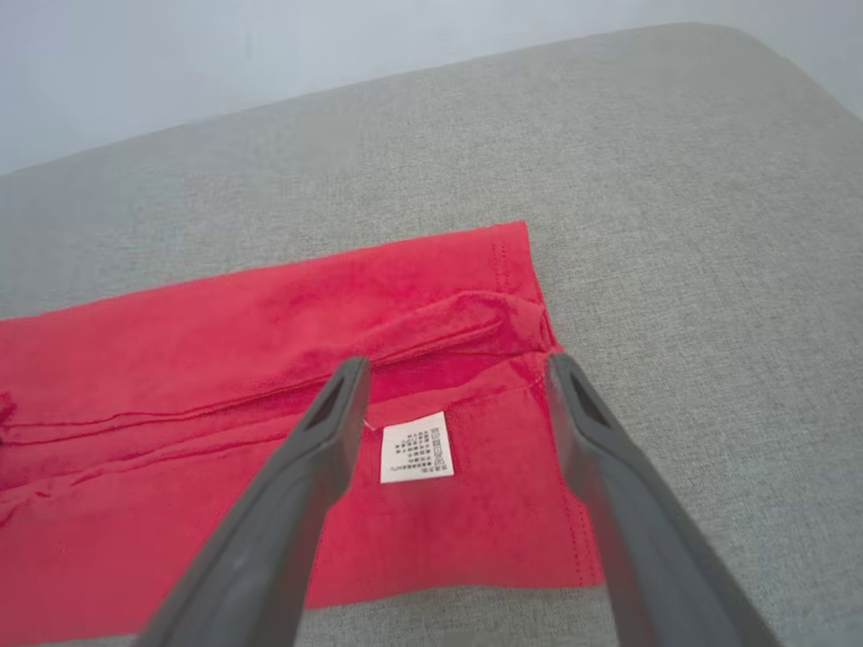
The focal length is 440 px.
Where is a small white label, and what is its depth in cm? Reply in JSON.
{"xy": [417, 448], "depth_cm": 17.4}
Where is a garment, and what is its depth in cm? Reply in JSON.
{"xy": [210, 377], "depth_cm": 21.1}
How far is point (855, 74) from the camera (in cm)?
59.6
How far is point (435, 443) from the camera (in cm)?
17.3
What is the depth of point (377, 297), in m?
0.215
